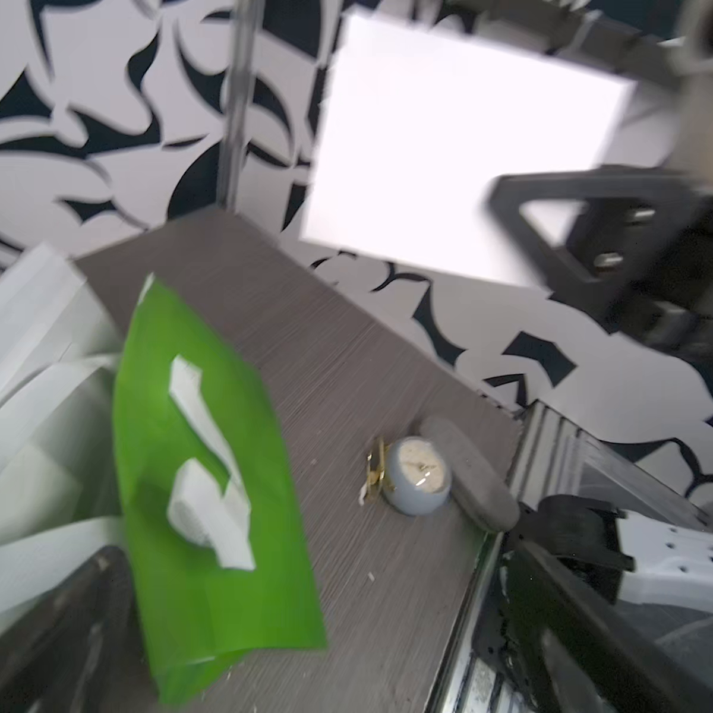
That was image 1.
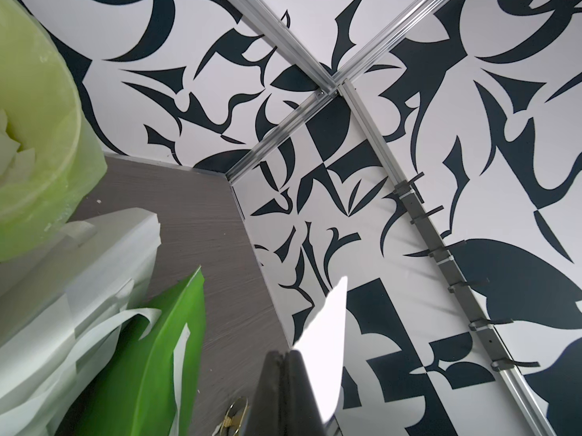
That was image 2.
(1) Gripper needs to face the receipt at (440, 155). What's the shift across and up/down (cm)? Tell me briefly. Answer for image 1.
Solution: Approximately 5.8 cm right and 7.8 cm up.
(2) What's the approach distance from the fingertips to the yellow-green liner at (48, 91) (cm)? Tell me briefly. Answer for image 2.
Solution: 18.8 cm or so.
